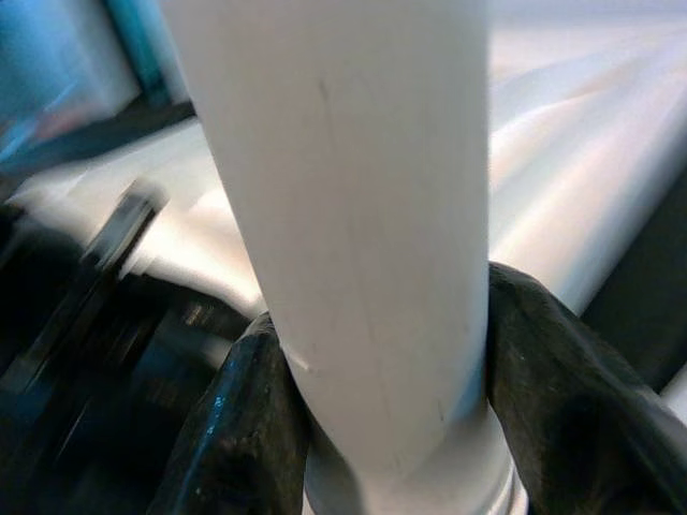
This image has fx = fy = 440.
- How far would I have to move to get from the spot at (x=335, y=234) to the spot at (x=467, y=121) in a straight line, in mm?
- 22 millimeters
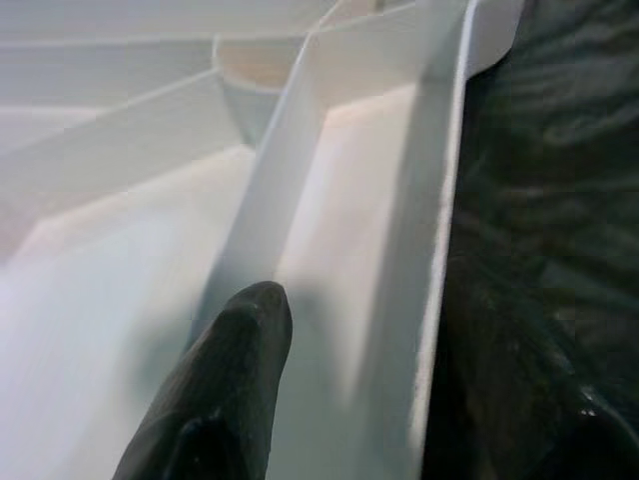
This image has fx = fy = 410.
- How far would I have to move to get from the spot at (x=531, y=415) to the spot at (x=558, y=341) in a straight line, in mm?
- 13 millimeters
